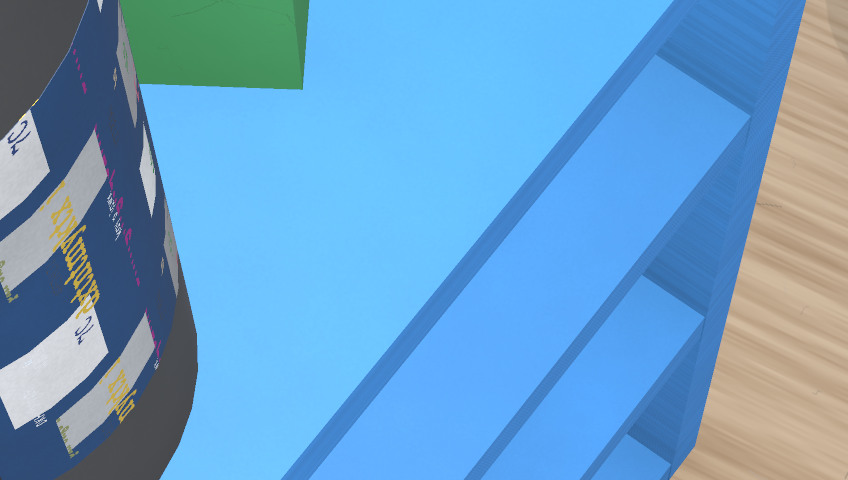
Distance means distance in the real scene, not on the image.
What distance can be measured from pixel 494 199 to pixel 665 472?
41.7cm

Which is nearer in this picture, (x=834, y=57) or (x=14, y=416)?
(x=14, y=416)

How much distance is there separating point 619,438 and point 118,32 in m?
0.431

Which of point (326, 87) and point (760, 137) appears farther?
point (760, 137)

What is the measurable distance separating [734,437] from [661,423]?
5.7 centimetres

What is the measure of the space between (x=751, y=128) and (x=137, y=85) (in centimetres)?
30.1

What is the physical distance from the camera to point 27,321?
0.390m

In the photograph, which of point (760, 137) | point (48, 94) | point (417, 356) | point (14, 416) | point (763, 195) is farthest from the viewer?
point (763, 195)

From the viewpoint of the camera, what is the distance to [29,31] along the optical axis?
1.092 feet

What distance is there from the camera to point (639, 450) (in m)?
0.914

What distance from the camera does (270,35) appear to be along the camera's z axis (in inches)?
19.70

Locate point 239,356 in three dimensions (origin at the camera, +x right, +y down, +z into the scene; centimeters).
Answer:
(-3.5, 2.2, 49.7)

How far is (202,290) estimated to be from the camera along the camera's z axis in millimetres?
503

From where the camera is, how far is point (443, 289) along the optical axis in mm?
507

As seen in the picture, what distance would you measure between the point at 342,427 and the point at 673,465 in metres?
0.426

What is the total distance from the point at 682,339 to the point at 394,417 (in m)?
0.175

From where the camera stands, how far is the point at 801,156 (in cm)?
97.9

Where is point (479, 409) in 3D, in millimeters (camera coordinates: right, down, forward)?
(14, 41, 635)

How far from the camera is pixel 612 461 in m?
0.912

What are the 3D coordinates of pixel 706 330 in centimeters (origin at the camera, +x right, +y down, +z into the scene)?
(8.7, 2.8, 80.4)

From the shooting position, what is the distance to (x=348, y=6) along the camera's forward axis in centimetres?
52.9

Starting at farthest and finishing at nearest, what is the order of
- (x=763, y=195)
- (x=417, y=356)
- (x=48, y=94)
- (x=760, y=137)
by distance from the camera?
(x=763, y=195), (x=760, y=137), (x=417, y=356), (x=48, y=94)
